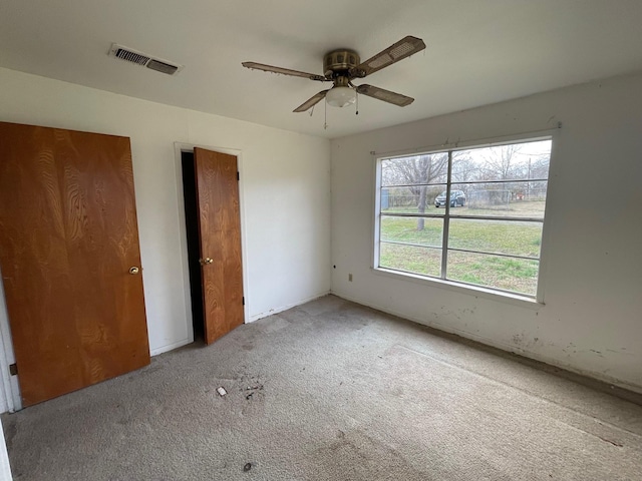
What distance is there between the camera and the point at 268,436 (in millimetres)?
1791

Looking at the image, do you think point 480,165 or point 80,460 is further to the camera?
point 480,165

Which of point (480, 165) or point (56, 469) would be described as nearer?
point (56, 469)

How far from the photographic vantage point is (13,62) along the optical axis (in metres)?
1.85

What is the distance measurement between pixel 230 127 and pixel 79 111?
4.22 feet

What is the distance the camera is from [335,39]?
1.62 metres

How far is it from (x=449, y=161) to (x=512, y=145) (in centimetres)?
57

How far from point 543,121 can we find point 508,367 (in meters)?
2.21

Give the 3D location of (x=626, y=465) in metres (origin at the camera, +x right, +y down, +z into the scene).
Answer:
(1.75, 1.29, 1.58)

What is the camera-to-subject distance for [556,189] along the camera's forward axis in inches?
95.3

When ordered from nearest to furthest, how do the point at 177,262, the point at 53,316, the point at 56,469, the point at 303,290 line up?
the point at 56,469
the point at 53,316
the point at 177,262
the point at 303,290

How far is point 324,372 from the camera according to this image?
8.07 ft

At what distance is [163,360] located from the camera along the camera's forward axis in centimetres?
265

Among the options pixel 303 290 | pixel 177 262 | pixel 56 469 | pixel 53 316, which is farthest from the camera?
pixel 303 290

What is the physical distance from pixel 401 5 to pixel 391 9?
0.05 meters

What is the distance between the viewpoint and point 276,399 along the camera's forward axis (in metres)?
2.12

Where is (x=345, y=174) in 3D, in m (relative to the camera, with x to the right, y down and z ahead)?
(0.36, -0.96, 4.04)

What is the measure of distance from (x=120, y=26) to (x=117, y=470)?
8.07 ft

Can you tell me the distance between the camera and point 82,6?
134 centimetres

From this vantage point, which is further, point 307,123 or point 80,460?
point 307,123

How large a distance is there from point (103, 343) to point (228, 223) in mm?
1519

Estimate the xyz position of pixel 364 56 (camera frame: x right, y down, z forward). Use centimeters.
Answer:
(29, -120, 181)

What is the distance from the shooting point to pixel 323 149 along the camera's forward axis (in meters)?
4.12
